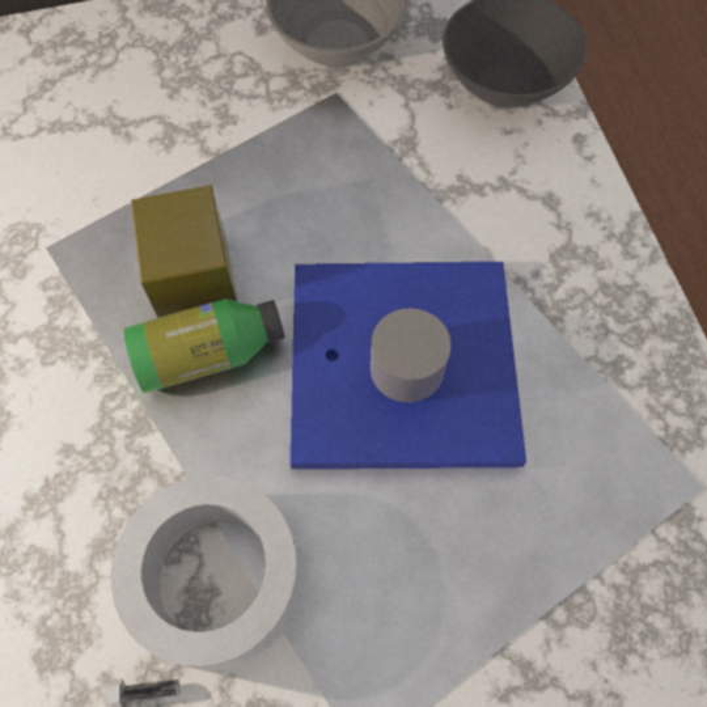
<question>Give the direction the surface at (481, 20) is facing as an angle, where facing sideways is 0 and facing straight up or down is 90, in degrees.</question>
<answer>32</answer>
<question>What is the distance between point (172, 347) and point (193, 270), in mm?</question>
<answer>56</answer>
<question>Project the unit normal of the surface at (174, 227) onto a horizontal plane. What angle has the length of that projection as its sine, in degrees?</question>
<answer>0</answer>
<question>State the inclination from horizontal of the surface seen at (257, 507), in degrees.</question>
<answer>0</answer>
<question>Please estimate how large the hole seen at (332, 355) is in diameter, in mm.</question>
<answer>10</answer>
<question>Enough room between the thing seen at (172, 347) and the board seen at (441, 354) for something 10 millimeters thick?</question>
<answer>Nope</answer>
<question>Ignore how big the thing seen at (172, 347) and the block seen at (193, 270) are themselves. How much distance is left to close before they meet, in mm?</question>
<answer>6</answer>
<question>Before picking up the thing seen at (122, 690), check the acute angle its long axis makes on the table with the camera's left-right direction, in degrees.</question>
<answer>7</answer>
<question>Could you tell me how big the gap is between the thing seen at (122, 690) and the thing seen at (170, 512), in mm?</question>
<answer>8</answer>
